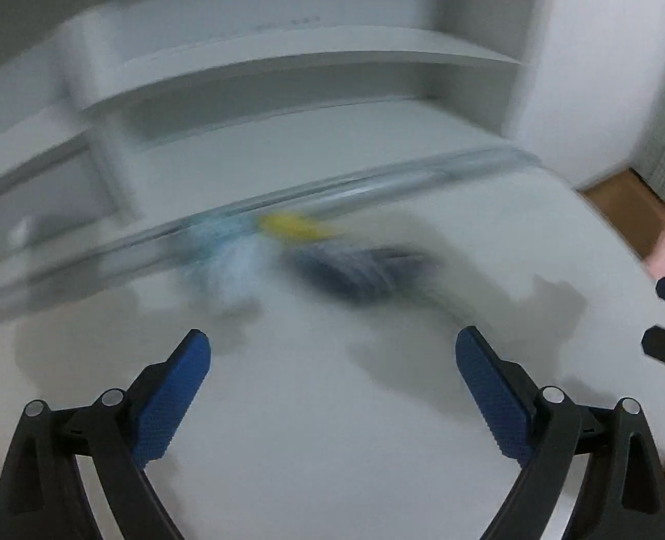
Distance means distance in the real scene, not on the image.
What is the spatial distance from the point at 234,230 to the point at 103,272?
130 mm

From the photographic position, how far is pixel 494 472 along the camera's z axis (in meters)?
0.157

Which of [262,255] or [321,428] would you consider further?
[262,255]

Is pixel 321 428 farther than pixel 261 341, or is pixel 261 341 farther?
pixel 261 341

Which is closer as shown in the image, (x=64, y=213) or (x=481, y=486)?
(x=481, y=486)

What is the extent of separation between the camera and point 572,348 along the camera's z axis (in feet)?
0.684

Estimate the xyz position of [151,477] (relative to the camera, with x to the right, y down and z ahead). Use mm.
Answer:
(-111, 134, 144)

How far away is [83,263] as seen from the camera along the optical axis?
9.08 inches

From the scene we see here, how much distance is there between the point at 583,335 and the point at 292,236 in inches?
10.83

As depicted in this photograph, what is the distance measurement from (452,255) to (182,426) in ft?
0.807

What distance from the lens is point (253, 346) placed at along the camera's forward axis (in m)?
0.207

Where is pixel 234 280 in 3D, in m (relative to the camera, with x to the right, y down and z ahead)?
(-0.075, 0.008, 0.237)

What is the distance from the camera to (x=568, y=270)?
10.19 inches

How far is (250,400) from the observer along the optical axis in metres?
0.184

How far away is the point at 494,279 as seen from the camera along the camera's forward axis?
0.816 feet

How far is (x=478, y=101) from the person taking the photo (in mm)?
404

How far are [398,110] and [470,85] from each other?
0.428 ft

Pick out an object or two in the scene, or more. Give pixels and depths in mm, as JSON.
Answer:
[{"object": "yellow scrap", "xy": [293, 226], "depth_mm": 261}, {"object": "pale blue-white wrapper", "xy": [231, 260], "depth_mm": 248}, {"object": "white desk", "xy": [329, 451], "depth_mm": 169}]
